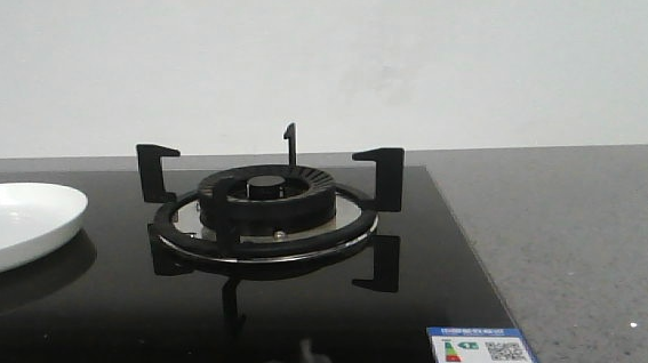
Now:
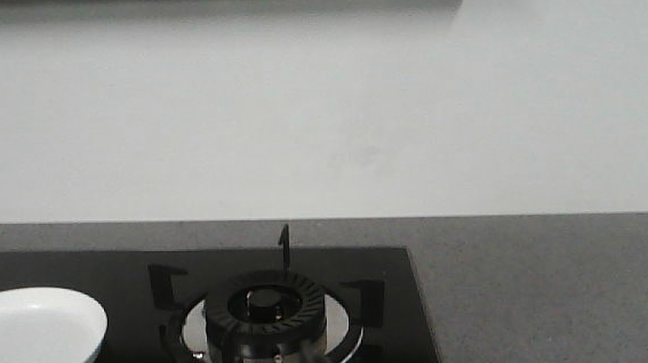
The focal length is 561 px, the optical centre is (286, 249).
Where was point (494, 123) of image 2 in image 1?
[520, 43]
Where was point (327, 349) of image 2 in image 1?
[336, 228]
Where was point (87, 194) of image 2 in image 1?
[82, 126]
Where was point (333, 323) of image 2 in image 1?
[343, 213]
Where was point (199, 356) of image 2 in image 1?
[191, 235]
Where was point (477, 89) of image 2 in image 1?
[501, 3]
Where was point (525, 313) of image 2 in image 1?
[563, 211]
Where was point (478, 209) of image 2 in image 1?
[502, 144]
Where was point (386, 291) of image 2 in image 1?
[404, 195]
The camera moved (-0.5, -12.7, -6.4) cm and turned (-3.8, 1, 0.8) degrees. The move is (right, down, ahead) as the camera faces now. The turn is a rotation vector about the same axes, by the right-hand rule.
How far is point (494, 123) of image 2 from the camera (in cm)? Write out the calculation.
In image 1: (520, 43)
Lens distortion: small
With the camera's turn undone = (520, 43) rotated by (3.8, -1, -0.8) degrees = (512, -2)
Shift in y = -2 - 123 = -125 px
Pixels from centre = -2 - 249 = -251 px
Depth = (focal length * move down - pixels from centre * move ahead) / shift = (561 * (-12.7) - (-251) * (-6.4)) / (-125) = (-7124.7 - 1606.4) / (-125) = -8731.1 / (-125) = 69.8 cm
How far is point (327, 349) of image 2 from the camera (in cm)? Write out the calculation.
In image 1: (336, 228)
Lens distortion: small
With the camera's turn undone = (336, 228) rotated by (3.8, -1, -0.8) degrees = (326, 190)
Shift in y = 190 - 349 = -159 px
Pixels from centre = 190 - 249 = -59 px
Depth = (focal length * move down - pixels from centre * move ahead) / shift = (561 * (-12.7) - (-59) * (-6.4)) / (-159) = (-7124.7 - 377.6) / (-159) = -7502.3 / (-159) = 47.2 cm
